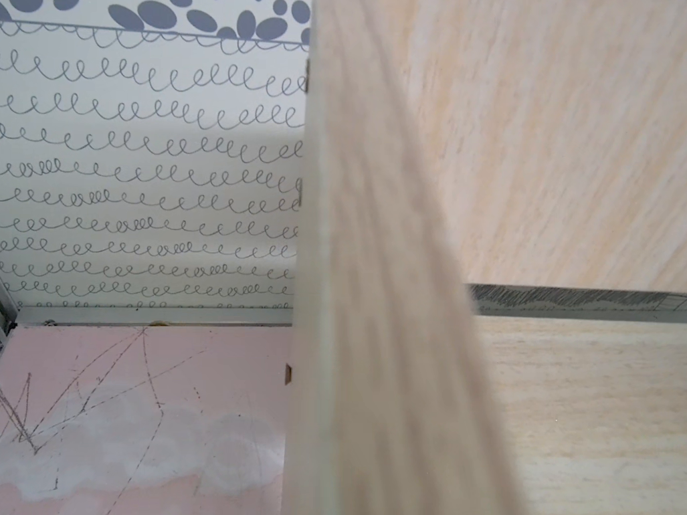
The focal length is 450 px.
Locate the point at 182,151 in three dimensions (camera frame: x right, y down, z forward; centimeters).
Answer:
(-14.0, -8.4, 39.3)

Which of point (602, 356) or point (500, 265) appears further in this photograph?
point (602, 356)

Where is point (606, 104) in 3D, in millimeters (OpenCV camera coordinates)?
(69, -37, 126)

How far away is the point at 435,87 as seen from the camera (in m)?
0.120

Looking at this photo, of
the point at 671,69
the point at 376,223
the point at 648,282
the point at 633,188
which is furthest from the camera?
the point at 648,282

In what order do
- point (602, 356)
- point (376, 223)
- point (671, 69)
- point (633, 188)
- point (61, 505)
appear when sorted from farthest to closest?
point (61, 505), point (602, 356), point (633, 188), point (671, 69), point (376, 223)

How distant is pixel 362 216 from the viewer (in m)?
0.062

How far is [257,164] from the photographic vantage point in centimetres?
40.7

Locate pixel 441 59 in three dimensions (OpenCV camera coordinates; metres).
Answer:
(0.023, -0.045, 0.116)

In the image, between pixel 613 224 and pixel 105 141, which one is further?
pixel 105 141

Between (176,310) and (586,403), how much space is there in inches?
16.38

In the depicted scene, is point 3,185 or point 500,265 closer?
point 500,265

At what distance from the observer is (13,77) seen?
346 mm

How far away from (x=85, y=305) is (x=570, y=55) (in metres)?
0.513

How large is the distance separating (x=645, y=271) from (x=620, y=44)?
81 mm

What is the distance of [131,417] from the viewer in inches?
15.36

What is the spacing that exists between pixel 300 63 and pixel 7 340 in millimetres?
411

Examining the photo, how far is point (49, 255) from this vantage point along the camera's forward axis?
0.445 metres

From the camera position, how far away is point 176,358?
43.9 centimetres

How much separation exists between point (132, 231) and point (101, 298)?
102 millimetres

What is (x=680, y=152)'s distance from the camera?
137mm

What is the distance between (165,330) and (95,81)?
0.744 feet

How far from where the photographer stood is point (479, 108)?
125 mm
